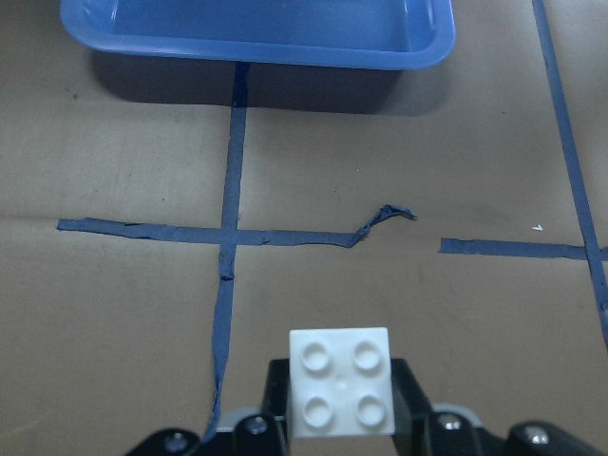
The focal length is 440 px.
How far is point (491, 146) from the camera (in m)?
0.315
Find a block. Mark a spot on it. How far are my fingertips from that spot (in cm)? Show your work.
Where the fingertips would meet: at (338, 387), depth: about 16.0 cm
Block: at (338, 366), depth: about 13.9 cm
Ahead = object depth - fingertip depth = 13.9 - 16.0 = -2.1 cm
Right of the fingertips: about -0.1 cm
Down from the fingertips: about -1.4 cm
Straight-line distance = sqrt(ahead^2 + right^2 + down^2) = sqrt((-2.1)^2 + (-0.1)^2 + (-1.4)^2) = 2.5 cm
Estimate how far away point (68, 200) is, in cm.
27.2
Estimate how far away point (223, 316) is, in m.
0.256
